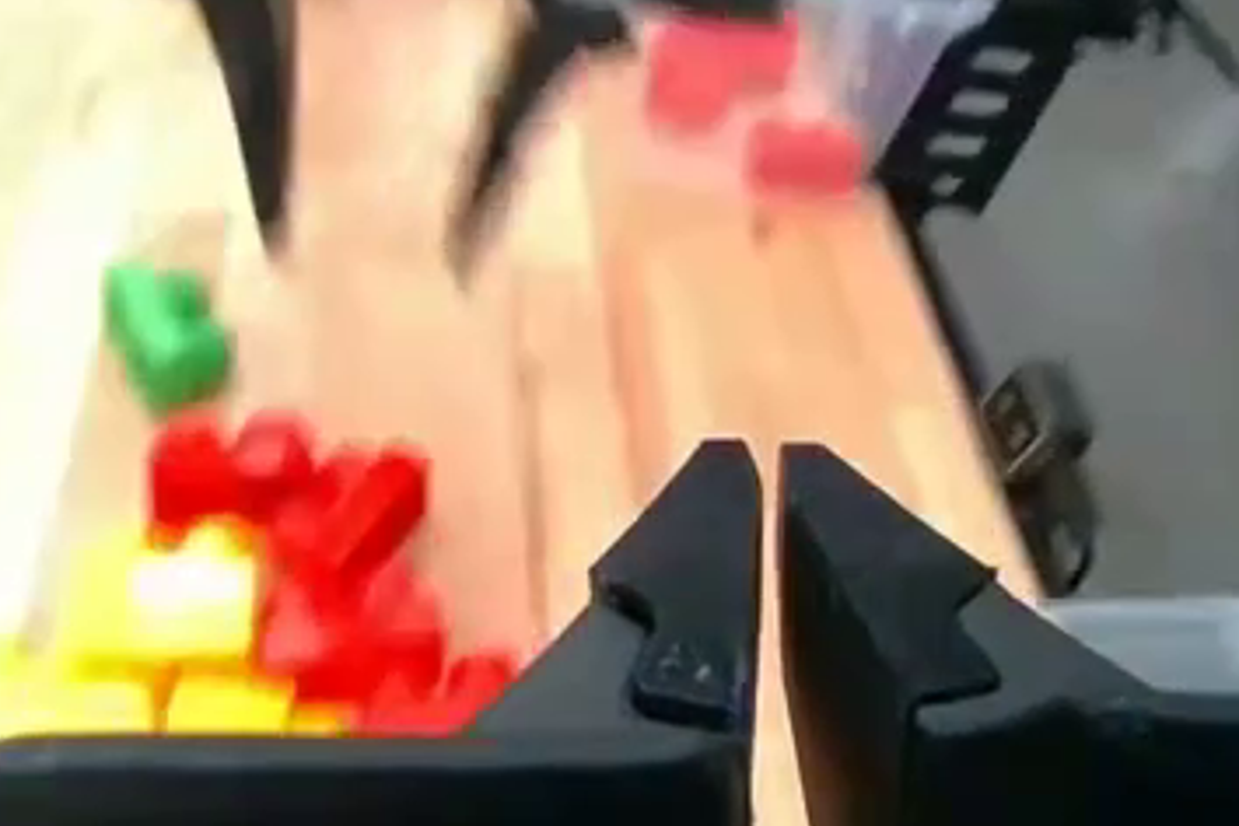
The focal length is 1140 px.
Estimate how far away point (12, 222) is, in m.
0.541
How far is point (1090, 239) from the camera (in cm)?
229.9
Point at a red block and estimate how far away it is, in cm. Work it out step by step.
Location: (190, 467)
Endpoints: (196, 418), (196, 519)
Size in pixels = 519 - 418 = 101 px
Physical size ~ 4.0 cm
Distance = focal length * physical size / size in pixels = 1140 * 4.0 / 101 = 45.1 cm
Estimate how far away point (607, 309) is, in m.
0.582
